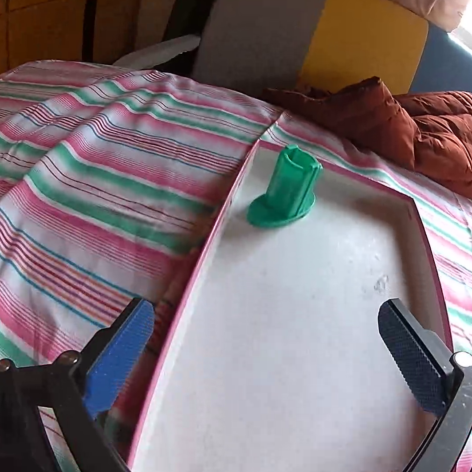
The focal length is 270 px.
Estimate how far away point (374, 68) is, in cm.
77.0
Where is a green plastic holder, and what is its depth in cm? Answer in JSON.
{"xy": [288, 199], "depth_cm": 22.5}
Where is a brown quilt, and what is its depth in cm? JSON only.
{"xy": [436, 135], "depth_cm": 43.0}
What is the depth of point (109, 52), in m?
0.91
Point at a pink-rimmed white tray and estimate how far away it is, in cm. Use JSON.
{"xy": [278, 383], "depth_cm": 14.3}
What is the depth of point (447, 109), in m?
0.53
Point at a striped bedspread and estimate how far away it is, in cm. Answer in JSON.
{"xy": [71, 189], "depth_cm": 20.8}
